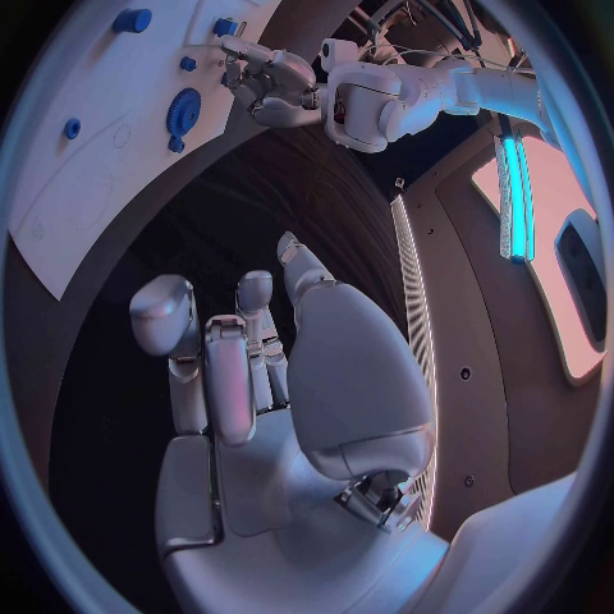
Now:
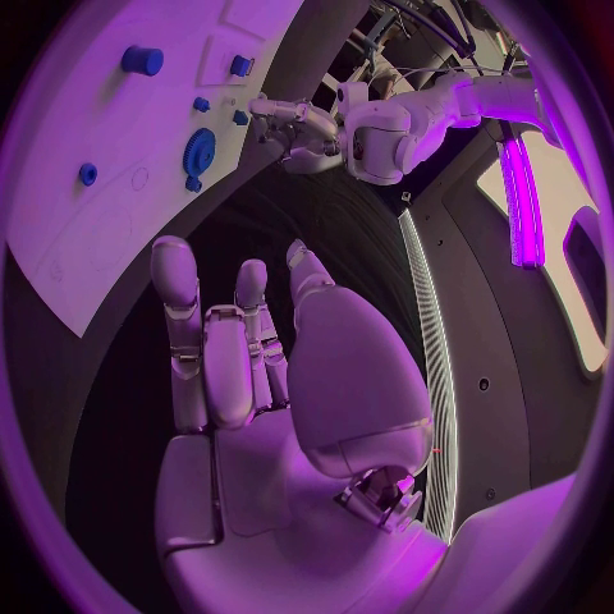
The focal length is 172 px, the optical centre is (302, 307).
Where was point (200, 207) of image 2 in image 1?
[183, 170]
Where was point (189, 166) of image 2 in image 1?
[173, 126]
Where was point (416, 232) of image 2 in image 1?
[407, 218]
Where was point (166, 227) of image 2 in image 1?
[148, 187]
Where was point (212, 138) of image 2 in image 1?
[198, 99]
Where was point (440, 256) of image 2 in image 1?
[430, 244]
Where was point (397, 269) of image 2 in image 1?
[385, 252]
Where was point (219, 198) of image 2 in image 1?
[204, 163]
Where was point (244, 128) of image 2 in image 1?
[233, 92]
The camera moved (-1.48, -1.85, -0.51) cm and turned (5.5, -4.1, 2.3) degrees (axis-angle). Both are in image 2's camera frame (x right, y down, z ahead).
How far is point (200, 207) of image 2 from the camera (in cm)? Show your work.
In image 1: (183, 170)
Lens distortion: too large to triangulate
Estimated depth: about 30.0 cm
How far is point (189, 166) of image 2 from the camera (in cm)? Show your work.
In image 1: (173, 126)
Lens distortion: too large to triangulate
Estimated depth: about 18.1 cm
